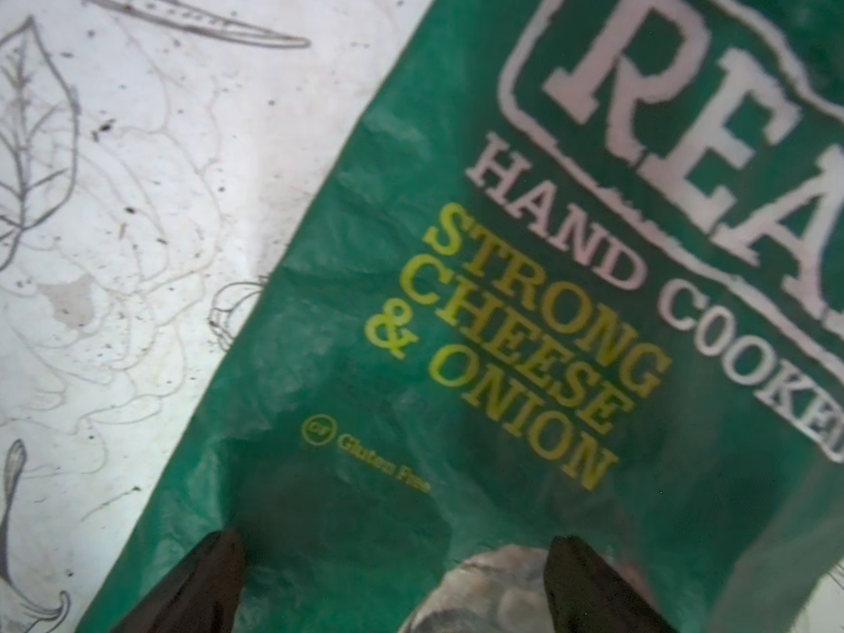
**How big is the sideways gap from the hand to the dark green bag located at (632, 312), and which way? [cm]**
5.7 cm to the right

**Find how much the dark green bag is above or below the end effector axis, per the wrist camera. [cm]**
4.4 cm up

